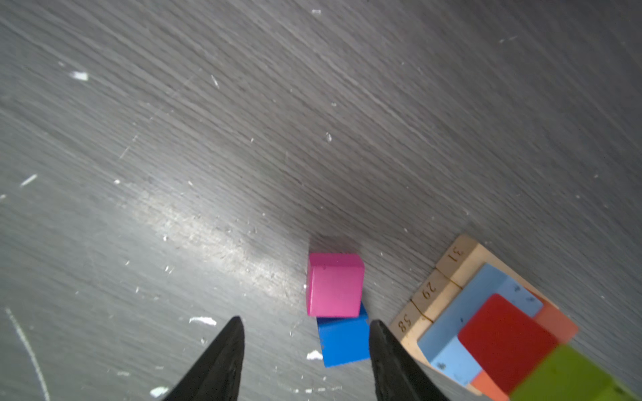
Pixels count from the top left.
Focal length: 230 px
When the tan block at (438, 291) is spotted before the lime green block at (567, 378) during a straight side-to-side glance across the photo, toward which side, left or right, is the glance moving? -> right
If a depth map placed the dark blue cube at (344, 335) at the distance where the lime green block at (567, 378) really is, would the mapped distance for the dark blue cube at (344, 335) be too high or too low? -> too low
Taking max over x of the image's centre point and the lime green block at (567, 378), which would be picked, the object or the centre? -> the object
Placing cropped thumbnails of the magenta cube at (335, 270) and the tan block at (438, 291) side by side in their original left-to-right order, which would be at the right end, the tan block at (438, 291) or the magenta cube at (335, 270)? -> the tan block
